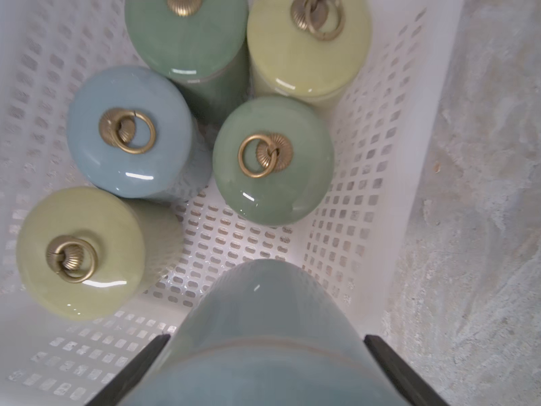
depth at the spot at pixel (383, 257) (cm) ... 13.5
closer to camera (the spot at pixel (362, 160) vs the spot at pixel (371, 318)) ... spot at pixel (371, 318)
estimated depth of the spot at pixel (31, 81) (cm) ... 16.2
spatial distance the spot at pixel (128, 294) to the spot at pixel (362, 160) (cm) ... 18.6
closest between the spot at pixel (417, 143) and the spot at pixel (25, 344) ... spot at pixel (417, 143)
